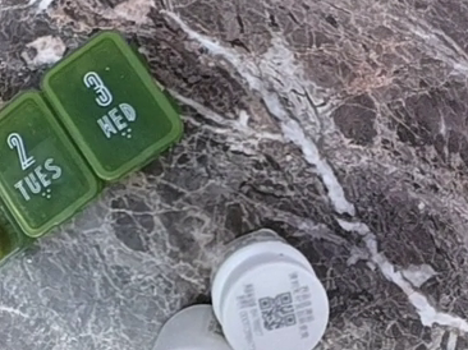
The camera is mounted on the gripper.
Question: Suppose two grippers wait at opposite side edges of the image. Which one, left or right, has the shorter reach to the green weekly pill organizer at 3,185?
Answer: left

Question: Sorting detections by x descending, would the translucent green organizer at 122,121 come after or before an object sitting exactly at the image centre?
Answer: after

